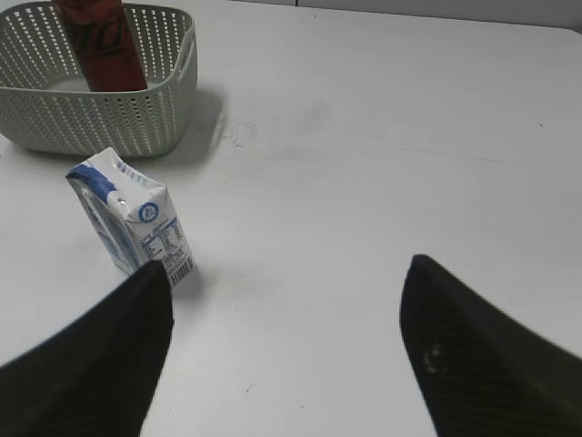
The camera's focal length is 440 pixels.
### Compute the depth of pixel (353, 205) in camera coordinates. (Unit: millimetres)
405 mm

### which of pixel (323, 322) and the cola @ (105, 46) does the camera see from farther away
the cola @ (105, 46)

### How far is the basket @ (110, 113) to pixel (70, 231)? (Unit: millimetres)
111 mm

### Tell me the distance from the viewpoint to pixel (173, 117). (Unit: millimetres)
423 mm

### depth of the basket @ (110, 113)
(Unit: millimetres)
378 mm

### Where along the depth axis is pixel (70, 231), counting from the camera? (Unit: millimetres)
396 mm

### Estimate depth: pixel (508, 370). (Unit: millimetres)
71 mm

